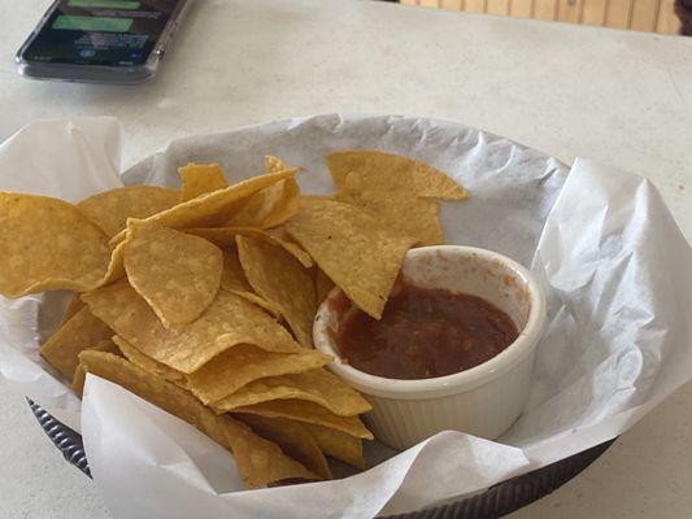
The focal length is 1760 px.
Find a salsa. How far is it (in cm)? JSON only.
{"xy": [425, 334], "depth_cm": 56.6}
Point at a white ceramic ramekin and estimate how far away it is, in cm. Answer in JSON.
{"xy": [466, 388], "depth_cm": 53.8}
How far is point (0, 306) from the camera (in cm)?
57.0
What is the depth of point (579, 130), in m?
0.70
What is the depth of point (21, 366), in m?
0.54
